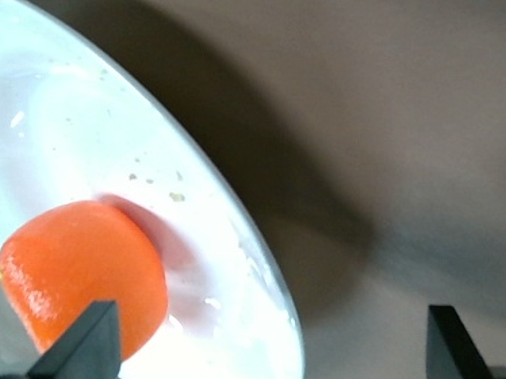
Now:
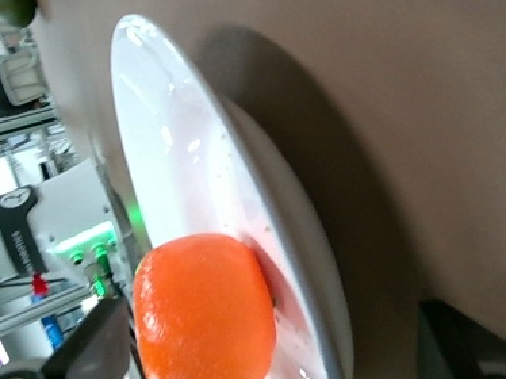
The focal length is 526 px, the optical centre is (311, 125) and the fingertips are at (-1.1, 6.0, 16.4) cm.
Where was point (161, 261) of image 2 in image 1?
[25, 245]
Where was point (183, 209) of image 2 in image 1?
[12, 197]
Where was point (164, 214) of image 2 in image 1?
out of view
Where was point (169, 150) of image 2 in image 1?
out of view
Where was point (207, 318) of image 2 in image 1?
[98, 277]
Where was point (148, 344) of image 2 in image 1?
[43, 321]
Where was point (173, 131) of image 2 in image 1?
out of view
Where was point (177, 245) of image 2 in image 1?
[35, 225]
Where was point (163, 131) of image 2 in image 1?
out of view
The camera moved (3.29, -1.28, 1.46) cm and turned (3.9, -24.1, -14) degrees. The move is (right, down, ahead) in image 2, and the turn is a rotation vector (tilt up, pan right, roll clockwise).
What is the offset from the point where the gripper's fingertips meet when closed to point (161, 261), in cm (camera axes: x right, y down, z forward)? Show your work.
Same point in image 1: (25, 245)
Lens distortion: small
With the camera's turn undone = (25, 245) rotated by (-3.9, 24.1, 14) degrees = (245, 226)
Shift in x = 245 - 161 = 84 px
Pixels from centre = 245 - 311 = -66 px
Depth = (focal length * move right - pixels from centre * move ahead) / shift = (526 * 3.29 - (-66) * 1.46) / 84 = (1730.54 - (-96.36)) / 84 = 1826.9 / 84 = 21.7 cm
Right of the camera = (x - centre x) * depth / focal length = (161 - 311) * 21.7 / 526 = -6.2 cm
Down from the camera = (y - centre y) * depth / focal length = (261 - 125) * 21.7 / 526 = 5.6 cm
Offset = (right, down, depth) - fingertips = (-6.2, 5.6, 21.7) - (-1.1, 6.0, 16.4) = (-5.1, -0.4, 5.3) cm
Between the fingers? no
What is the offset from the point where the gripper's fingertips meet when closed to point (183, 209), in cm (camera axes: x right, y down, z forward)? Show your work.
Same point in image 1: (12, 197)
Lens distortion: small
With the camera's turn undone = (12, 197) rotated by (-3.9, 24.1, 14) degrees = (246, 182)
Shift in x = 246 - 183 = 63 px
Pixels from centre = 246 - 311 = -65 px
Depth = (focal length * move right - pixels from centre * move ahead) / shift = (526 * 3.29 - (-65) * 1.46) / 63 = (1730.54 - (-94.9)) / 63 = 1825.44 / 63 = 29.0 cm
Right of the camera = (x - centre x) * depth / focal length = (183 - 311) * 29.0 / 526 = -7.1 cm
Down from the camera = (y - centre y) * depth / focal length = (209 - 125) * 29.0 / 526 = 4.6 cm
Offset = (right, down, depth) - fingertips = (-7.1, 4.6, 29.0) - (-1.1, 6.0, 16.4) = (-6.0, -1.4, 12.6) cm
Between the fingers? no
